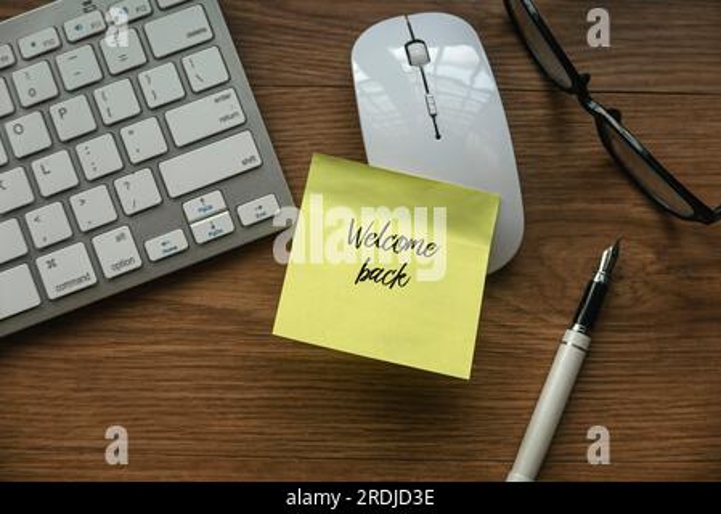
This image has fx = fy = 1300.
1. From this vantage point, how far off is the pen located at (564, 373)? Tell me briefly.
Approximately 52.6 cm.
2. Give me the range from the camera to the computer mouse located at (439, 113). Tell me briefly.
Close to 51.9 cm.
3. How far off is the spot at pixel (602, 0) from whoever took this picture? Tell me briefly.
Maybe 55.8 cm.
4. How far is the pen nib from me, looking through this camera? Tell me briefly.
About 53.4 cm.
